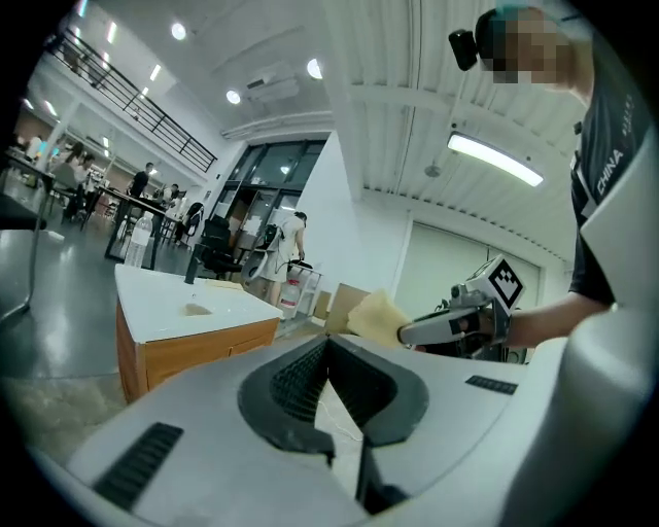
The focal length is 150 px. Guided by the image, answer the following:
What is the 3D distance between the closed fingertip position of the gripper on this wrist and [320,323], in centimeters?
275.4

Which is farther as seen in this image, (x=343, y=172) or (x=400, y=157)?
(x=343, y=172)

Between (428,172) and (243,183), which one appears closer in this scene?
(428,172)

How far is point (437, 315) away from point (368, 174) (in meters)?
2.869

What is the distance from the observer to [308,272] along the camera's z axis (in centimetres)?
251.6

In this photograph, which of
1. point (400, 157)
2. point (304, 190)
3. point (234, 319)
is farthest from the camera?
point (304, 190)

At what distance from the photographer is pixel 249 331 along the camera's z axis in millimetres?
519

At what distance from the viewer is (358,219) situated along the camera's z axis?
2.945 m

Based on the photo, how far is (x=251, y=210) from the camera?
416.8 cm

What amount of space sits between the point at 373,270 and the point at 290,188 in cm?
294.9

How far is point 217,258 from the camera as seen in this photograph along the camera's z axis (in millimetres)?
1887

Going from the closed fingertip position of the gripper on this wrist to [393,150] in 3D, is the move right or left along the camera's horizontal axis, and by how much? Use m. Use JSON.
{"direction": "right", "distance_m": 0.934}

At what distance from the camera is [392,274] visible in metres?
2.591

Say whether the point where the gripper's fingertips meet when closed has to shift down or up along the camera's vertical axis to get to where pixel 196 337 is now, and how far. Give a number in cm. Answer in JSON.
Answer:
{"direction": "down", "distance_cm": 15.1}

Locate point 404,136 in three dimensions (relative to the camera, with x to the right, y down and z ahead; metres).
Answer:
(0.965, -1.532, 1.505)

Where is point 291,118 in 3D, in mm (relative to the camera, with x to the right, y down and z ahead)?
(-1046, -4232, 3646)

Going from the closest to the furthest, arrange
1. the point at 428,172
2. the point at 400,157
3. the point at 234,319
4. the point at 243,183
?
the point at 234,319, the point at 428,172, the point at 400,157, the point at 243,183

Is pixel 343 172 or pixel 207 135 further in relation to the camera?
pixel 207 135

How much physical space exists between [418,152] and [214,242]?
10.057 feet

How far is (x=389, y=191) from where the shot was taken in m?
2.785

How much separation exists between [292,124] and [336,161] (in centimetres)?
230.1

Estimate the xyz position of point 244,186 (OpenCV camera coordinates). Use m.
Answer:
(-2.654, -2.338, 4.392)

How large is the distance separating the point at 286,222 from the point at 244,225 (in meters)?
2.784

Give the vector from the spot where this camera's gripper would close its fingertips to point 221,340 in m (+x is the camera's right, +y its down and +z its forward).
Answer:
(-0.333, 0.200, 0.283)

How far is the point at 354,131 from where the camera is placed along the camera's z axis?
153.8 cm

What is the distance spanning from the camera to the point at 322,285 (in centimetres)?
284.7

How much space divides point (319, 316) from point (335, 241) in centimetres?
144.7
